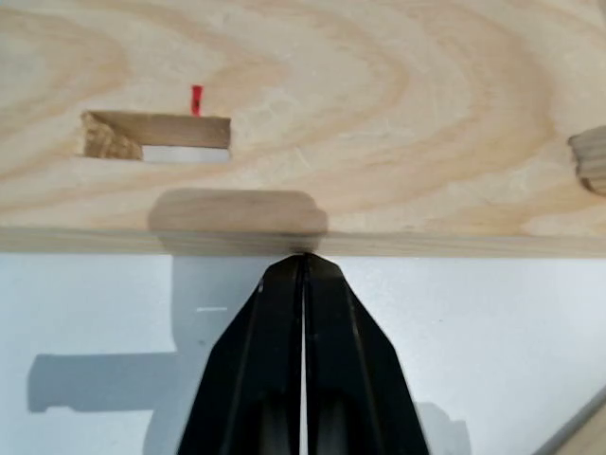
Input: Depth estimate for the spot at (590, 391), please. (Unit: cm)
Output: 11.4
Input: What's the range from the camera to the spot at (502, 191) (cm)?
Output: 8.9
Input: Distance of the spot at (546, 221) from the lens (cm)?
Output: 8.9
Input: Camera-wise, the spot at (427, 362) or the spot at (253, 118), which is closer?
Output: spot at (253, 118)
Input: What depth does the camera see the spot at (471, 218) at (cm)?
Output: 8.6
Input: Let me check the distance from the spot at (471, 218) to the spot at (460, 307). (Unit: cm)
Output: 4.5
